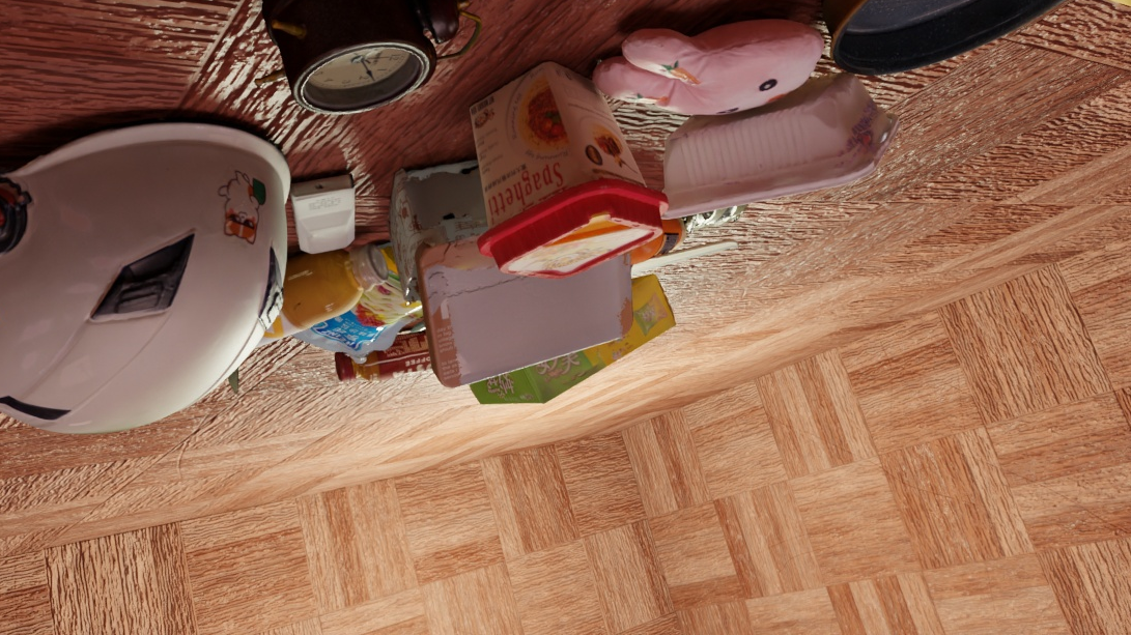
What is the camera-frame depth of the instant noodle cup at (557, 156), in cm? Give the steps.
Edge pixels: (557, 63), (557, 276)
Real size across the line of sight: about 15.2 cm
Size in pixels = 276 - 63 = 213 px
Focal length: about 950 px
Depth = focal length * real size / size in pixels = 950 * 15.2 / 213 = 67.8 cm
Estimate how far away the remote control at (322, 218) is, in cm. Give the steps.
Edge pixels: (323, 177), (323, 252)
Real size across the line of sight: about 6.1 cm
Size in pixels = 252 - 177 = 75 px
Depth = focal length * real size / size in pixels = 950 * 6.1 / 75 = 77.3 cm
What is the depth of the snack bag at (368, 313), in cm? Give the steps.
Edge pixels: (390, 246), (298, 339)
Real size across the line of sight: about 13.4 cm
Size in pixels = sqrt((390 - 298)^2 + (339 - 246)^2) = 131 px
Depth = focal length * real size / size in pixels = 950 * 13.4 / 131 = 97.2 cm
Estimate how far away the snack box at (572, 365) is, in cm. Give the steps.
Edge pixels: (481, 403), (662, 286)
Real size across the line of sight: about 25.3 cm
Size in pixels = sqrt((662 - 481)^2 + (403 - 286)^2) = 216 px
Depth = focal length * real size / size in pixels = 950 * 25.3 / 216 = 111.3 cm
